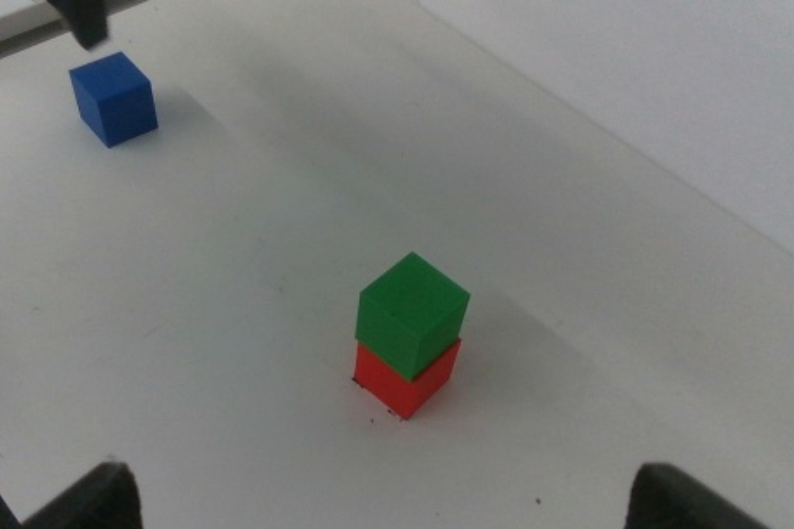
**Question:** Check whether the width of the blue cube located at (114, 89) is under 90 mm. Answer in JSON.
**Answer:** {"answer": true}

**Question:** I'd like the distance from the camera to the blue cube located at (114, 89). [millimeters] Answer in JSON.
**Answer:** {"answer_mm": 649}

